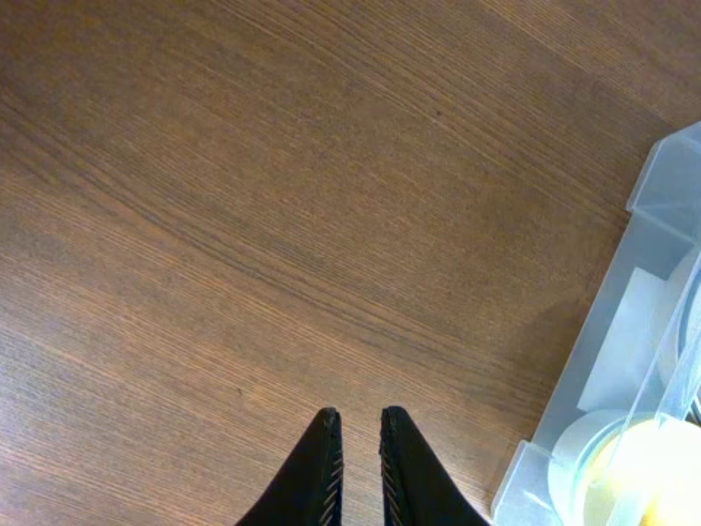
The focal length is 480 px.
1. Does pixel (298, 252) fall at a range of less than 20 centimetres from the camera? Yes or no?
no
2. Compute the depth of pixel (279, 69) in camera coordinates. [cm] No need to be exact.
35
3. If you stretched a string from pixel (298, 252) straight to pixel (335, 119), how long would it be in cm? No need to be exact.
10
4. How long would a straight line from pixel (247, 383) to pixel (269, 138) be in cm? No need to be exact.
18
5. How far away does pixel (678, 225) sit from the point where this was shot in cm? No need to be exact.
39
